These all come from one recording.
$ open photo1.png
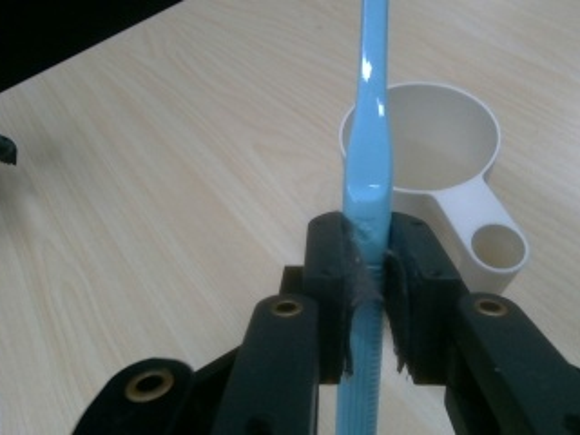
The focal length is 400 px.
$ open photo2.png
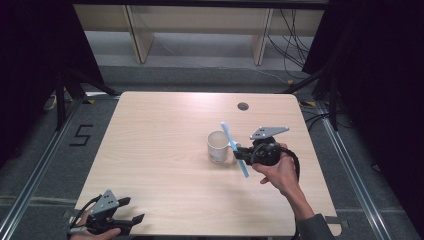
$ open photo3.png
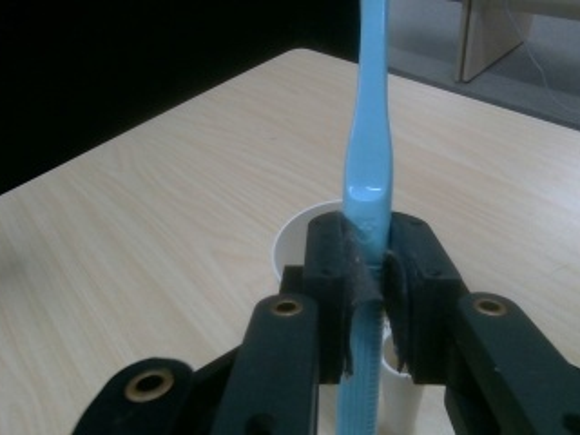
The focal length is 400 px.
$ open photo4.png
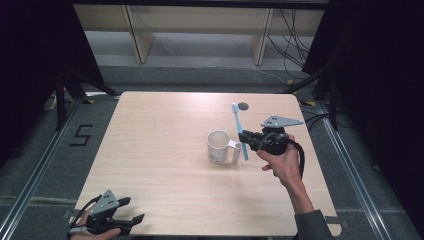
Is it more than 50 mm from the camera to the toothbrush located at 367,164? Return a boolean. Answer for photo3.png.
true
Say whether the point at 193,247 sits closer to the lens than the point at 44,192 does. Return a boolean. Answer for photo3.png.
true
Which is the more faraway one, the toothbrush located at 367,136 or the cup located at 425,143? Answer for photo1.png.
the cup
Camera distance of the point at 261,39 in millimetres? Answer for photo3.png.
~892 mm
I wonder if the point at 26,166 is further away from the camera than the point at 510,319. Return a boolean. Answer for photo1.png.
true
